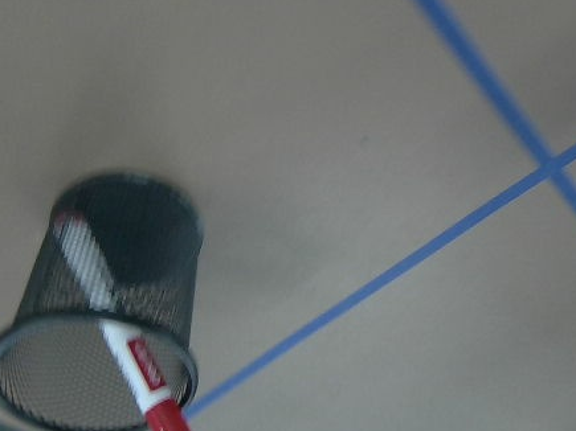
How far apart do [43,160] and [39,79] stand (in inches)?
1.91

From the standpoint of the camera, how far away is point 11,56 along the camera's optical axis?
27.8cm

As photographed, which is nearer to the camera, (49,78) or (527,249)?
(49,78)

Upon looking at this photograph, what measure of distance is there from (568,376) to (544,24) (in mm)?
319

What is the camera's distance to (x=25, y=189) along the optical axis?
333 millimetres

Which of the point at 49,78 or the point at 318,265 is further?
the point at 318,265

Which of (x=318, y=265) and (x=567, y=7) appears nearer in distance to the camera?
(x=567, y=7)

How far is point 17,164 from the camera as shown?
0.320 meters

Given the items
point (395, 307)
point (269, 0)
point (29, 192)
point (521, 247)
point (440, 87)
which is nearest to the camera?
point (269, 0)

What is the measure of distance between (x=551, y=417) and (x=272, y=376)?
256 mm

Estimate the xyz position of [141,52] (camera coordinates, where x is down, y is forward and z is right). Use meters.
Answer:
(-0.073, 0.278, -0.065)

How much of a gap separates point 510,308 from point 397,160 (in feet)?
0.536

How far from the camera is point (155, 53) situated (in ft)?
0.916

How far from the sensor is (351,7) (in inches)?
10.46

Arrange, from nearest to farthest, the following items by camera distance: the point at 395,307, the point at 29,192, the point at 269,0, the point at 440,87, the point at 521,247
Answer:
1. the point at 269,0
2. the point at 440,87
3. the point at 29,192
4. the point at 521,247
5. the point at 395,307

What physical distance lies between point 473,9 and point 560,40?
4.8cm

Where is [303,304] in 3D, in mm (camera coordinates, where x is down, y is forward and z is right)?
(59, 408, 11)

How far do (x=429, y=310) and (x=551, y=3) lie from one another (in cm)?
22.2

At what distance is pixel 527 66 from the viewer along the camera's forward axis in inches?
11.44

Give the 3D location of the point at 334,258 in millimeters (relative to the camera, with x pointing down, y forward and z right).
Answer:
(26, 379, 29)

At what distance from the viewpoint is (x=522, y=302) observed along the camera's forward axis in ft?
1.366

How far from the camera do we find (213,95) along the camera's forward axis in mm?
296

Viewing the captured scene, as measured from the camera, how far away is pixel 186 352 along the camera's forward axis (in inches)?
11.72
